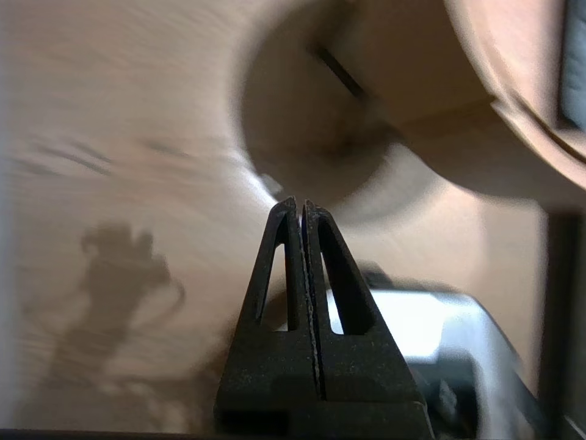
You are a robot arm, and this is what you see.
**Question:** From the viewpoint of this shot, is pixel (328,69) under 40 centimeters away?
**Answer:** nope

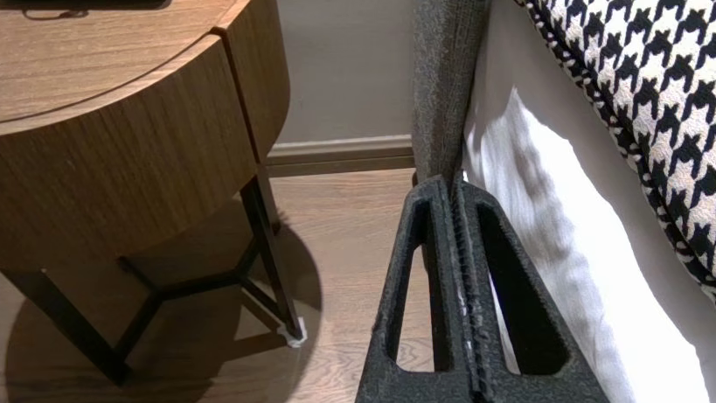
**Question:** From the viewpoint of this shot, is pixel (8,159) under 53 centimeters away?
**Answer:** yep

